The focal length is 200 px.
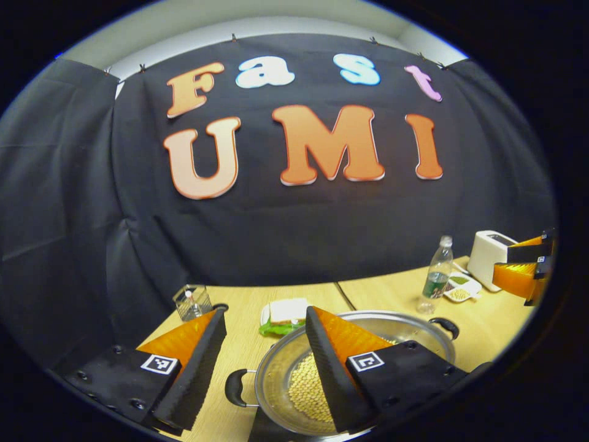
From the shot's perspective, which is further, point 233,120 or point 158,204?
point 158,204

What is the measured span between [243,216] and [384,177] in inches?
20.68

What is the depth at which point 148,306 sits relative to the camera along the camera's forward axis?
0.58 m

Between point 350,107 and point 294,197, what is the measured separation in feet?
1.40

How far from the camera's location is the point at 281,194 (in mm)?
649

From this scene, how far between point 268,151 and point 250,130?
0.11 metres

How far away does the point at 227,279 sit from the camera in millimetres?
747

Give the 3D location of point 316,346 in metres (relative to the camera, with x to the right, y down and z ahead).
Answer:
(0.018, 0.086, 0.097)

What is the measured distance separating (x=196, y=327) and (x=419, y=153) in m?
0.82

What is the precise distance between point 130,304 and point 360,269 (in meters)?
0.93

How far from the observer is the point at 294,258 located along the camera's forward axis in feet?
2.32

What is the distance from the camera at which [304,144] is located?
603 millimetres

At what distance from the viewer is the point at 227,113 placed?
0.57m

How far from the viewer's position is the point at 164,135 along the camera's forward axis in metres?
0.58

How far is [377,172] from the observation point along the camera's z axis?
24.45 inches

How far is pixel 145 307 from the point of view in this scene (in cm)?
56.8

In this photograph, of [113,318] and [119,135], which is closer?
[113,318]

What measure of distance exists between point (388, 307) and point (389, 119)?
708 millimetres

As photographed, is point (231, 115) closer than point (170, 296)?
Yes

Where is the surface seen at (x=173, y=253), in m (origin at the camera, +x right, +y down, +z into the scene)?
(-0.513, 0.163, 0.718)

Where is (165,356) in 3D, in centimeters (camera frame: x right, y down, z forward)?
(-5.6, 7.4, 5.5)
